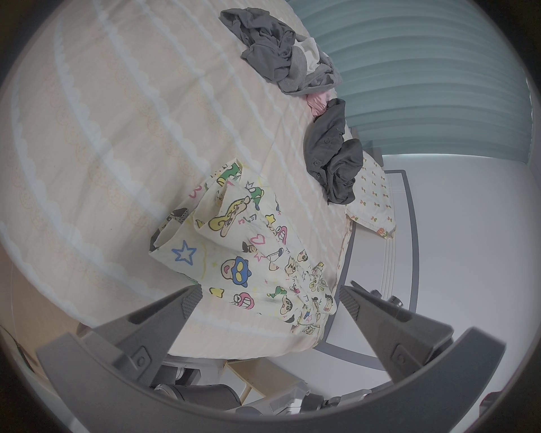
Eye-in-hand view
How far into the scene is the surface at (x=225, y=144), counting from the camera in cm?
~19.4 centimeters
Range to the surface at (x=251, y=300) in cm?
~22.4 centimeters
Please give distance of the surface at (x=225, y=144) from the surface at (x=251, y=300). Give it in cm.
~25.0 centimeters
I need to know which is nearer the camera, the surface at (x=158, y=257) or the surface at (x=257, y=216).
the surface at (x=158, y=257)
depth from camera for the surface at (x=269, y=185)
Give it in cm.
~26.4 centimeters
